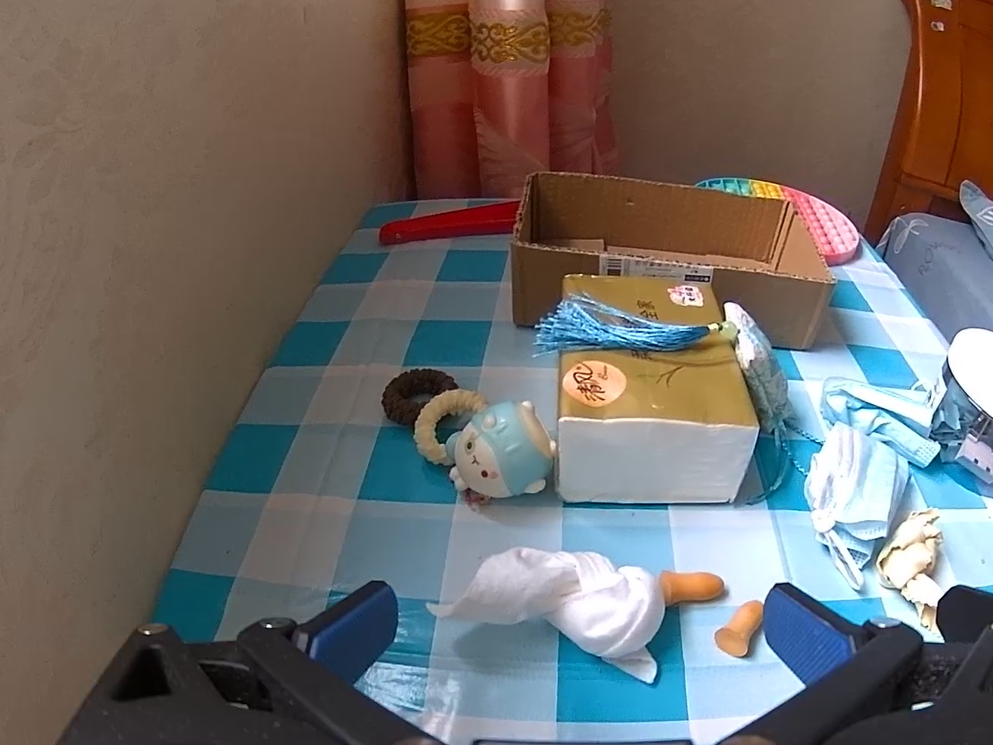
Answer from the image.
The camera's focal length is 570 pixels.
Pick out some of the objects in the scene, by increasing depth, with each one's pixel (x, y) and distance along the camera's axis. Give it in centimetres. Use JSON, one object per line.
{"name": "white cloth", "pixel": [612, 612], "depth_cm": 21.8}
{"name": "crumpled beige wrapper", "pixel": [905, 562], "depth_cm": 24.7}
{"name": "blue face mask", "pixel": [856, 484], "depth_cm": 26.9}
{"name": "blue tassel", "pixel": [580, 322], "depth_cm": 28.8}
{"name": "blue face mask", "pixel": [901, 420], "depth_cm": 31.0}
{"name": "hair tie", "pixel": [454, 402], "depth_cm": 31.2}
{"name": "hair tie", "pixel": [400, 405], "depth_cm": 31.9}
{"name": "open cardboard box", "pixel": [758, 254], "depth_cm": 47.3}
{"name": "red plastic object", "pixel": [497, 218], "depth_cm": 49.9}
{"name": "rainbow pop it toy", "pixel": [835, 237], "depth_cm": 53.5}

